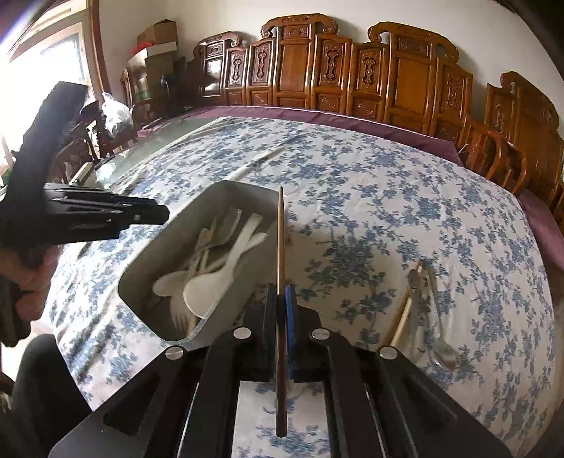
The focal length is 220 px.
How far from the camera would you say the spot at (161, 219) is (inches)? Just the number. 7.1
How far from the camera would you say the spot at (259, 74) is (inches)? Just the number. 45.4
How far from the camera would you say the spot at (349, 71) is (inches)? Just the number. 35.5
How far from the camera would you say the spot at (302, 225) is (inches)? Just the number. 11.8
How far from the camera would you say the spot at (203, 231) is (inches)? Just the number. 11.4
